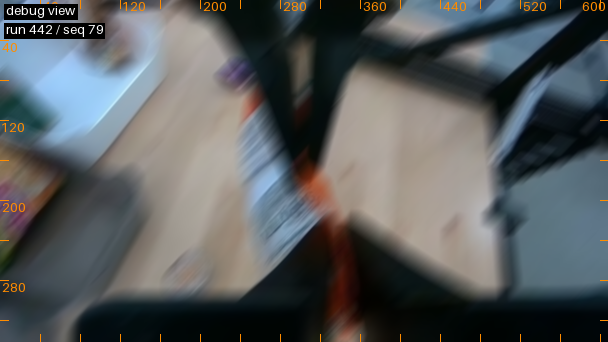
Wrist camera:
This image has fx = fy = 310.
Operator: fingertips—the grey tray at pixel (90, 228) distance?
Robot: My estimate: 344 millimetres.
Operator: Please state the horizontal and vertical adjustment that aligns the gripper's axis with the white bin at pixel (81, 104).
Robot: 304 millimetres left and 5 millimetres up, roughly.
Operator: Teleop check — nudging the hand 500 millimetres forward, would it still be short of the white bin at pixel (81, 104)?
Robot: No
